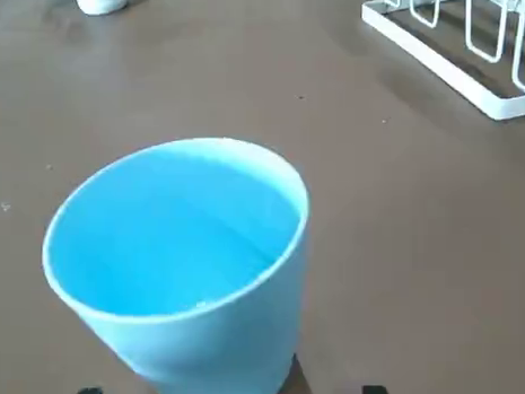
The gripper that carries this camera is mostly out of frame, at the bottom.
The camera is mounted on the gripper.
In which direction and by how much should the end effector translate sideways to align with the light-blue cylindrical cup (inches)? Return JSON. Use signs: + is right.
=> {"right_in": -1.0}
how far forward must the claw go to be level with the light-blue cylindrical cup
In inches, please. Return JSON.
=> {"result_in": 0.9}
